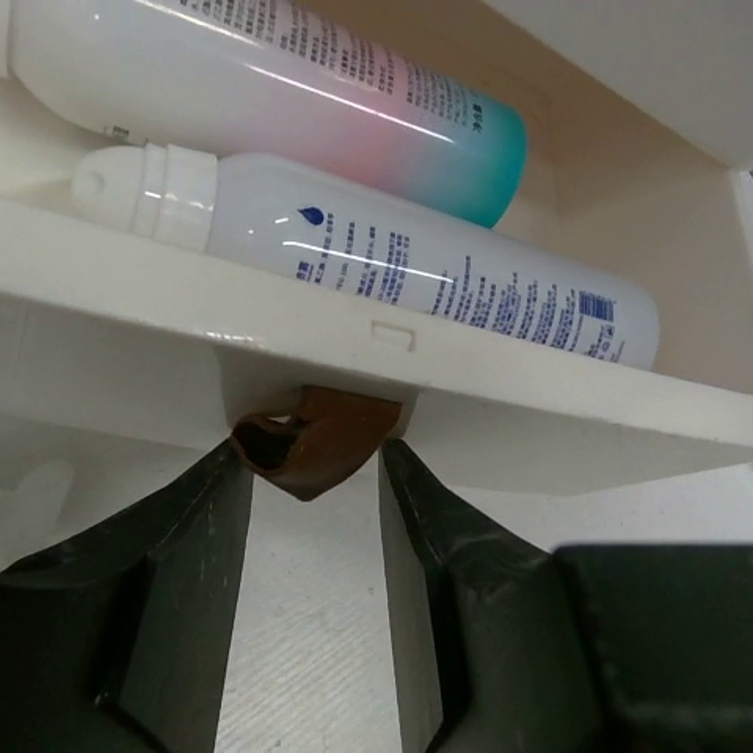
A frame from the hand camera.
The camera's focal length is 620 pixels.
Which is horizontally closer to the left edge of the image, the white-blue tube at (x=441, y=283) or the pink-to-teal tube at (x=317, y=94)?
The pink-to-teal tube.
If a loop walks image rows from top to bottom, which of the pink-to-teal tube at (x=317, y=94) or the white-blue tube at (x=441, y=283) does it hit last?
The white-blue tube.
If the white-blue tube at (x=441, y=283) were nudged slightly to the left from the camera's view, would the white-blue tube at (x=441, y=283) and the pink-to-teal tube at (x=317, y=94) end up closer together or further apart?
Closer together.
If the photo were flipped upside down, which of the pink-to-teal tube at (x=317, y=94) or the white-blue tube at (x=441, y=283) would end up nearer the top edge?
The white-blue tube.
